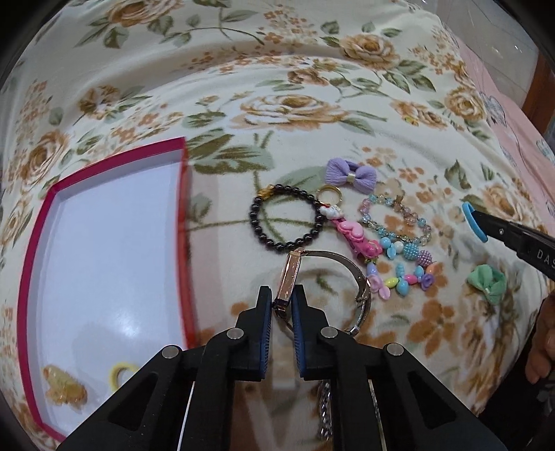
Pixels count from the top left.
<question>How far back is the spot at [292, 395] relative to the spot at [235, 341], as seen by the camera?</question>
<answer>Around 0.029 m</answer>
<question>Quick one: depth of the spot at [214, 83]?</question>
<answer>Around 0.304 m</answer>
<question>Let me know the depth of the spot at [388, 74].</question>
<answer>Around 0.397 m</answer>
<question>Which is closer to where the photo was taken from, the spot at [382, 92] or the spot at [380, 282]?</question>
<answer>The spot at [380, 282]</answer>
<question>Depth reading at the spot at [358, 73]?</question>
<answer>Around 0.373 m</answer>
